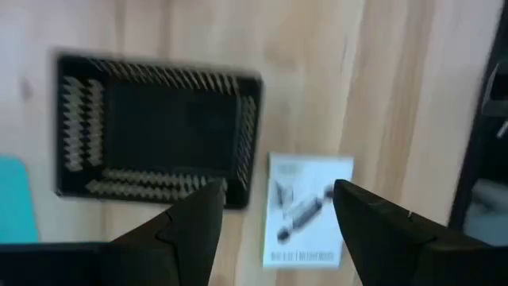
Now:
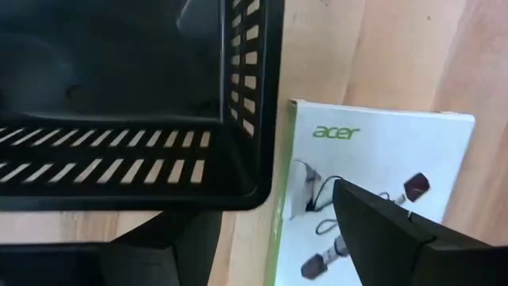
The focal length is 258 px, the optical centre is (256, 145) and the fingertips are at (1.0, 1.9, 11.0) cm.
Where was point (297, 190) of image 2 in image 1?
[273, 196]
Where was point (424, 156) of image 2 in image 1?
[331, 178]
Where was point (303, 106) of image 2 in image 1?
[274, 156]
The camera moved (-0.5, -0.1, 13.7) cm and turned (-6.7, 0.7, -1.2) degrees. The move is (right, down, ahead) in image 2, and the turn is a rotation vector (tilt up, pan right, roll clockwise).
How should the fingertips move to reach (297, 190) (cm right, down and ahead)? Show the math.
Same point in image 1: (273, 196)
Lens distortion: small
Corrected for the turn = (273, 196) rotated by (6.7, -0.7, 1.2) degrees = (269, 166)
Shift in x = 269 − 297 = -28 px
Pixels from centre = 269 − 256 = 13 px
Depth = (focal length × move right − pixels from centre × move ahead) ÷ shift = (258 × (-0.5) − 13 × 13.7) ÷ (-28) = (-129 − 178.1) ÷ (-28) = -307.1 ÷ (-28) = 11.0 cm
Right of the camera = (x − centre x) × depth ÷ focal length = (297 − 256) × 11.0 ÷ 258 = 1.7 cm
Down from the camera = (y − centre y) × depth ÷ focal length = (190 − 145) × 11.0 ÷ 258 = 1.9 cm
Offset = (right, down, depth) − fingertips = (1.7, 1.9, 11.0) − (1.0, 1.9, 11.0) = (0.7, 0.0, 0.0) cm
Would the fingertips close on that exact spot? yes
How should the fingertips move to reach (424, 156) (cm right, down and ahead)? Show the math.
Same point in image 1: (331, 178)
Lens distortion: small
Corrected for the turn = (331, 178) rotated by (6.7, -0.7, 1.2) degrees = (327, 149)
Shift in x = 327 − 424 = -97 px
Pixels from centre = 327 − 256 = 71 px
Depth = (focal length × move right − pixels from centre × move ahead) ÷ shift = (258 × (-0.5) − 71 × 13.7) ÷ (-97) = (-129 − 972.7) ÷ (-97) = -1101.7 ÷ (-97) = 11.4 cm
Right of the camera = (x − centre x) × depth ÷ focal length = (424 − 256) × 11.4 ÷ 258 = 7.4 cm
Down from the camera = (y − centre y) × depth ÷ focal length = (156 − 145) × 11.4 ÷ 258 = 0.5 cm
Offset = (right, down, depth) − fingertips = (7.4, 0.5, 11.4) − (1.0, 1.9, 11.0) = (6.4, -1.4, 0.4) cm
Would the fingertips close on that exact spot? no
